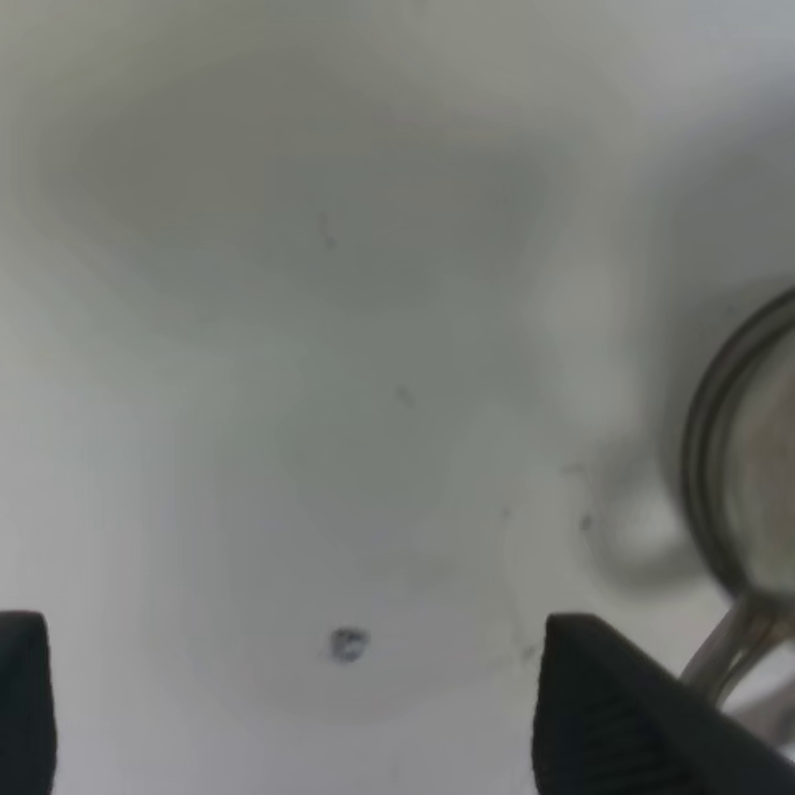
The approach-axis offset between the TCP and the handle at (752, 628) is 9 cm.
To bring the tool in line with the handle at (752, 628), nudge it right.
